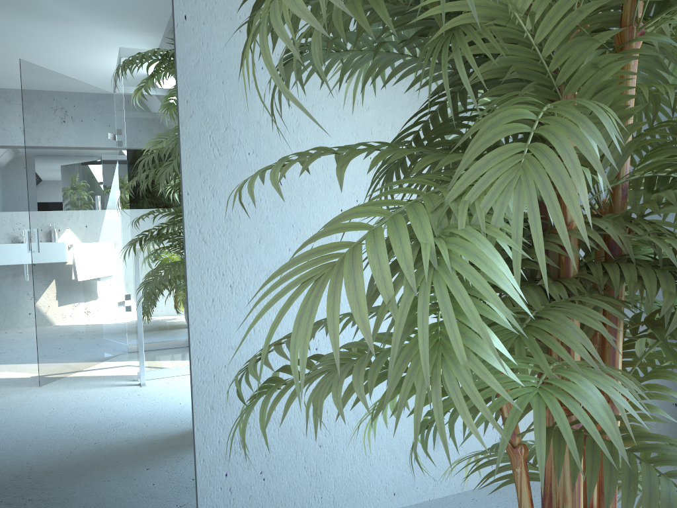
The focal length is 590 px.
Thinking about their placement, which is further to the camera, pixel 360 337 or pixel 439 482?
pixel 439 482

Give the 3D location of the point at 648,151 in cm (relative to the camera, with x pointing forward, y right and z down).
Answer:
(91, 48, -16)

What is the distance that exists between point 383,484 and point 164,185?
118cm

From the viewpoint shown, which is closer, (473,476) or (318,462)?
(318,462)

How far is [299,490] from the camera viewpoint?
1.81 meters

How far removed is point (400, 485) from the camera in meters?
1.95

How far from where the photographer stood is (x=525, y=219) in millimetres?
944

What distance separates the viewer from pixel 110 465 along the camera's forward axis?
1.61 metres

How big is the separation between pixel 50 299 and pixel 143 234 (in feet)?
0.95

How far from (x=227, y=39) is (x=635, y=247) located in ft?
4.08

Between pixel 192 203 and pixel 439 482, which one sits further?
pixel 439 482

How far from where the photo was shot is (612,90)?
2.35 ft

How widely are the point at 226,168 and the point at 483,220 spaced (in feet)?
4.13

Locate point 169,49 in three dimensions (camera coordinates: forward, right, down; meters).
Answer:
(1.64, -0.47, -0.57)

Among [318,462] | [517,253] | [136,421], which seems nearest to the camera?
[517,253]

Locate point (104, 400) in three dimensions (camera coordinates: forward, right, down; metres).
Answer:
(1.60, -0.64, 0.40)

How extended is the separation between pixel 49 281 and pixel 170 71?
2.16ft

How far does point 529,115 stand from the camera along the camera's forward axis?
1.95 feet

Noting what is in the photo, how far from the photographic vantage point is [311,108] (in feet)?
5.88

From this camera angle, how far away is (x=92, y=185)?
1569 mm

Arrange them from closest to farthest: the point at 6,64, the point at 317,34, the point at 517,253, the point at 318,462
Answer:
the point at 517,253 < the point at 317,34 < the point at 6,64 < the point at 318,462

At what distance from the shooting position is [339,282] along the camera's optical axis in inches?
19.8

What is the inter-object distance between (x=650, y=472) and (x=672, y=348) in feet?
0.67
